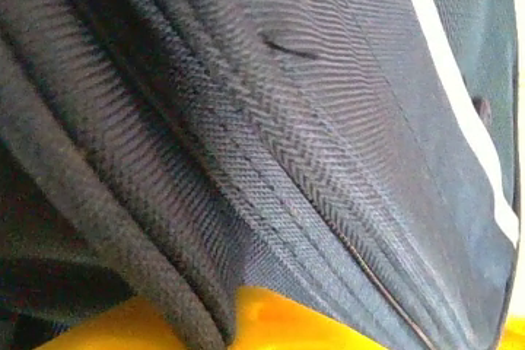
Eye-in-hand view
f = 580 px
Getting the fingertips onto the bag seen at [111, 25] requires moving 1cm left, 5cm up and 0cm back.
